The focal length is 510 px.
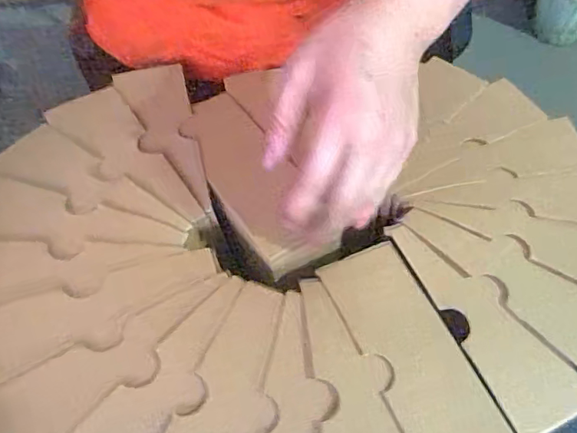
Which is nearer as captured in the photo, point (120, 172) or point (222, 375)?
point (222, 375)

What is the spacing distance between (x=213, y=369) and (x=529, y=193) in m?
0.25

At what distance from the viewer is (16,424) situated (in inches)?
11.49

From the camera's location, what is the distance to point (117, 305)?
33.0 cm

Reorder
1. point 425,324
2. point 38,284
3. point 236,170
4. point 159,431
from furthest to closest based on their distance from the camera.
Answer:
point 236,170
point 38,284
point 425,324
point 159,431

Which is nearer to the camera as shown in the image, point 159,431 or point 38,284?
point 159,431

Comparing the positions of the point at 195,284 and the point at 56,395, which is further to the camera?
the point at 195,284

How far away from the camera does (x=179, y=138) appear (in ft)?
1.35

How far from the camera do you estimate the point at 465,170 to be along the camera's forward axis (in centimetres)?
37.5

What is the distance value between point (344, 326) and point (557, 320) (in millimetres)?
138

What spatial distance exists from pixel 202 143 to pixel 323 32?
5.76 inches

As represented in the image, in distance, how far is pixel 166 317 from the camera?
32.2cm

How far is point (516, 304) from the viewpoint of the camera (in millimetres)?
308

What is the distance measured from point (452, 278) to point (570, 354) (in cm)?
8.6

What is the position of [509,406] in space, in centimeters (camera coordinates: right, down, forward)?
(12.8, 11.0, 27.2)

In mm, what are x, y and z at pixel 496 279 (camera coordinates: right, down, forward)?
(138, 41, 317)

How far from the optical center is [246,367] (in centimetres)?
29.7

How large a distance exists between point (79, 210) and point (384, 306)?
0.22 metres

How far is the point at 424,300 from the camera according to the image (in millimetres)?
317

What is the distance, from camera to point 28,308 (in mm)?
329

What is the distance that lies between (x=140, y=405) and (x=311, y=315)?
10.9 cm

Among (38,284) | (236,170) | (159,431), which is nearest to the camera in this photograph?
(159,431)

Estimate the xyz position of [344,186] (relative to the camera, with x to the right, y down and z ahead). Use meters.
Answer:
(0.033, -0.017, 0.297)
